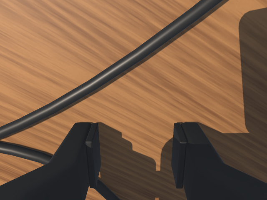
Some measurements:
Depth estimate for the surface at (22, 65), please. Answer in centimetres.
Maybe 8.6 cm.
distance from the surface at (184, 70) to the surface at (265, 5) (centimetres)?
They're about 3.4 cm apart.
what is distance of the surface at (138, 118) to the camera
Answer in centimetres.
About 9.5 cm.
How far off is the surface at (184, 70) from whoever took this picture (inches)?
Its depth is about 3.4 in.
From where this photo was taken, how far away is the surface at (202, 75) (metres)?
I'd estimate 0.088 m.
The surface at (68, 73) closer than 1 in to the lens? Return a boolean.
false
